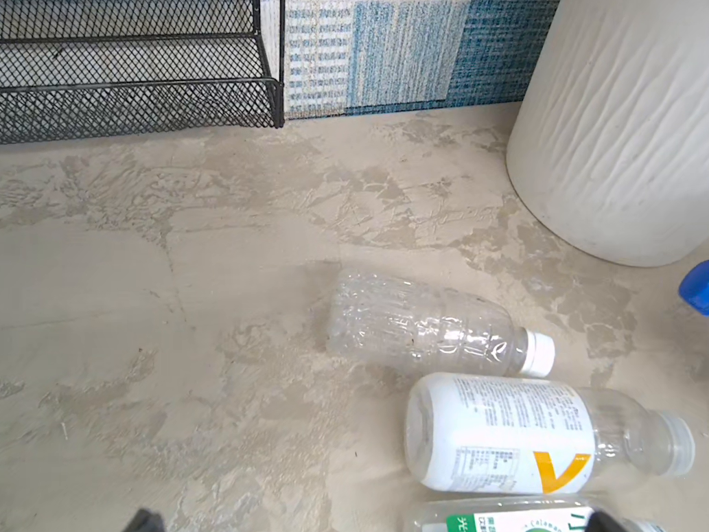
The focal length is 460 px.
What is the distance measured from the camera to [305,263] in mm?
394

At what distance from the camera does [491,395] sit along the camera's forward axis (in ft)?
0.898

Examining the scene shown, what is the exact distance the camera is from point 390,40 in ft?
1.591

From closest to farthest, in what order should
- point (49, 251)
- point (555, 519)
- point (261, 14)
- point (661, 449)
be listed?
point (555, 519) < point (661, 449) < point (49, 251) < point (261, 14)

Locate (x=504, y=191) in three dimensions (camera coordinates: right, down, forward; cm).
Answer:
(15.5, -7.2, 46.9)

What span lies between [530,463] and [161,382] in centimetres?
24.7

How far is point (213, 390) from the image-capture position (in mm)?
327

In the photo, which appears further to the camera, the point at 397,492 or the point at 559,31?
the point at 559,31

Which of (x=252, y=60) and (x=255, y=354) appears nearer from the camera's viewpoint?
(x=255, y=354)

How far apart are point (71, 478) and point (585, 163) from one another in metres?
0.432

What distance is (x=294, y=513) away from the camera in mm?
288

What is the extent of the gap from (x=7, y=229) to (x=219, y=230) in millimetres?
163

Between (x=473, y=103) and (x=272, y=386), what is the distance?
1.354 ft

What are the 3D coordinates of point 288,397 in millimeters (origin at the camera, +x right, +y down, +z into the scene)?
(-46, 87, 329)

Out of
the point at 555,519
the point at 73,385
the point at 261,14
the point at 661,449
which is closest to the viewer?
the point at 555,519

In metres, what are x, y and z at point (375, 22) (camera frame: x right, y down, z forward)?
(0.023, -0.230, 0.469)

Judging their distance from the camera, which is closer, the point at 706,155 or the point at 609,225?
the point at 706,155

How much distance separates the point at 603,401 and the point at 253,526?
9.13 inches

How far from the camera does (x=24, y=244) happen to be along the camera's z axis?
38.0 cm

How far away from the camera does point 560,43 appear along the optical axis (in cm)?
37.9

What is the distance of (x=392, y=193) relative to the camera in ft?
1.475

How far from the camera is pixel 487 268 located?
0.411 meters

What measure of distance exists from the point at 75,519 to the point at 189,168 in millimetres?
278
